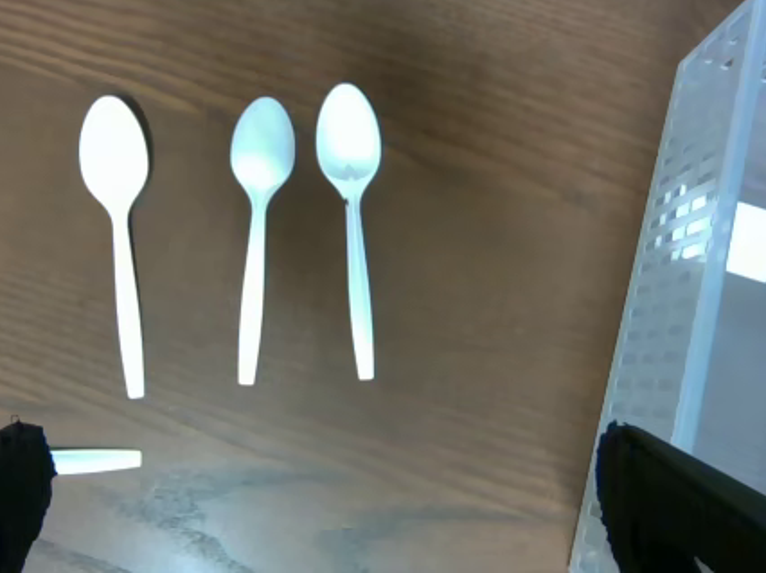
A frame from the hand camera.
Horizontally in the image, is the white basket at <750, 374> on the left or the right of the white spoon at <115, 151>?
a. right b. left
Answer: a
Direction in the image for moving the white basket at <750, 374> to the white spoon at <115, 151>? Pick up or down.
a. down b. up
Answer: b
